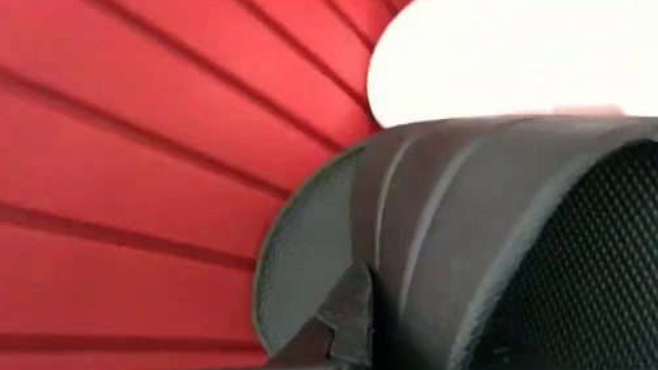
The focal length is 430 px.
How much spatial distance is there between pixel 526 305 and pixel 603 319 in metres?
0.018

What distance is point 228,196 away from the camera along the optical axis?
0.167 metres

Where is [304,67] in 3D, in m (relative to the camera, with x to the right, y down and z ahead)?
(-0.011, -0.053, 0.194)

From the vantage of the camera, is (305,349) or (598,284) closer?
(305,349)

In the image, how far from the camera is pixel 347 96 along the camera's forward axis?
21.5 centimetres

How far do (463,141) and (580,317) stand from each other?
57mm

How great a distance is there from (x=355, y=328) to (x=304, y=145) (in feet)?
0.440

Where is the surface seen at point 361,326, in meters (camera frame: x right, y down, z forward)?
(0.006, 0.024, 0.070)

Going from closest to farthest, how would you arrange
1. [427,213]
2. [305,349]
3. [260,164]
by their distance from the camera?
1. [305,349]
2. [427,213]
3. [260,164]

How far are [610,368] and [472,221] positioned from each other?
64 mm

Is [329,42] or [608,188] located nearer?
[608,188]

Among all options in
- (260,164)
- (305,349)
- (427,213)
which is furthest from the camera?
(260,164)

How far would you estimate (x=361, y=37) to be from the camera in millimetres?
222

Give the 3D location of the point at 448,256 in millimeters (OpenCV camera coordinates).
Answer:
(21, 13, 73)

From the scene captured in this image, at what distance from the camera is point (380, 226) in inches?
4.08

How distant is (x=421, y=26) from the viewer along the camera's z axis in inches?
8.02

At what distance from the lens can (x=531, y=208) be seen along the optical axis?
2.46 inches

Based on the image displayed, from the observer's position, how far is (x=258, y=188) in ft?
0.582

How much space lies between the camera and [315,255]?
0.484 feet

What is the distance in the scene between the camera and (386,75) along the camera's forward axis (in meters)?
0.213

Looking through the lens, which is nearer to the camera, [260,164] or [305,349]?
[305,349]

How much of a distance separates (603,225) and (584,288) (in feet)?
0.054

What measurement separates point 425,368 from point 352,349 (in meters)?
0.015
